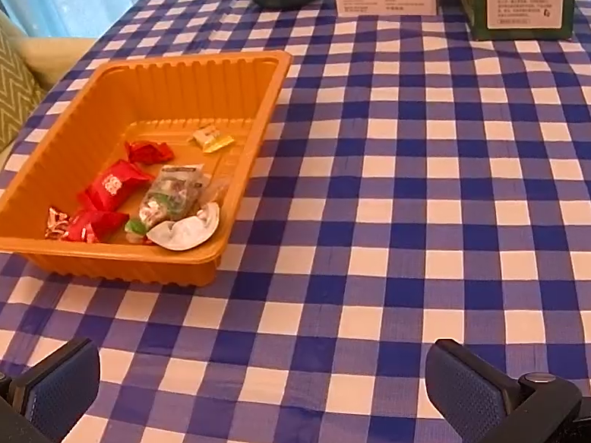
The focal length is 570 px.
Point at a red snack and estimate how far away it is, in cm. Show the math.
Pixel: (143, 152)
Endpoints: (126, 151), (173, 151)
Size in pixels = 173 − 126 = 47 px
True size ≈ 4.7 cm
Distance from the camera = focal length × true size ÷ size in pixels = 570 × 4.7 ÷ 47 = 57.0 cm
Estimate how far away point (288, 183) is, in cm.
50.0
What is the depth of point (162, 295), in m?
0.429
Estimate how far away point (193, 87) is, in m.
0.579
